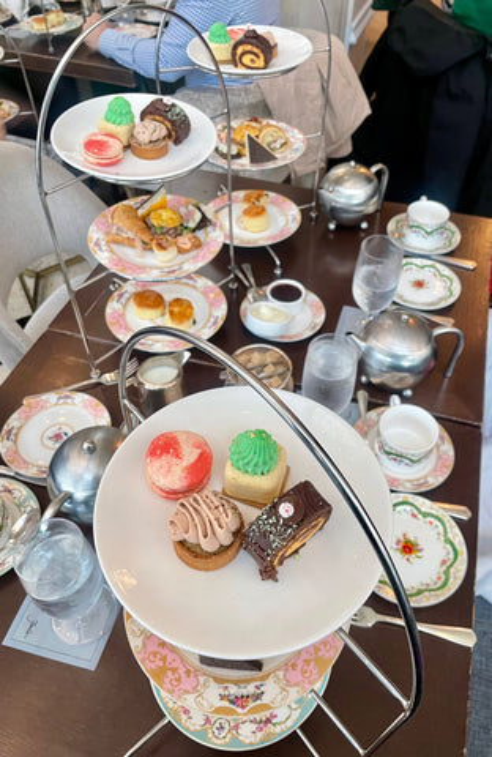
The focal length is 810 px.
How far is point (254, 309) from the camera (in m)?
1.248
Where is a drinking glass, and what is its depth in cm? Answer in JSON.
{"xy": [65, 581], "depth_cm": 85.1}
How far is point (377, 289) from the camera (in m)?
1.244
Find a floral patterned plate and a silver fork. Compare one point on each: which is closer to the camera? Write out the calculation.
Floral patterned plate: pixel (227, 689), depth ≈ 75.5 cm
Silver fork: pixel (426, 628), depth ≈ 85.2 cm
Depths: 75.5 < 85.2
Closer to the camera: floral patterned plate
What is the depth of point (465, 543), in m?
0.965
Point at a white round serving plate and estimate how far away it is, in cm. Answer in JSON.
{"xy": [240, 585], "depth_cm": 67.6}
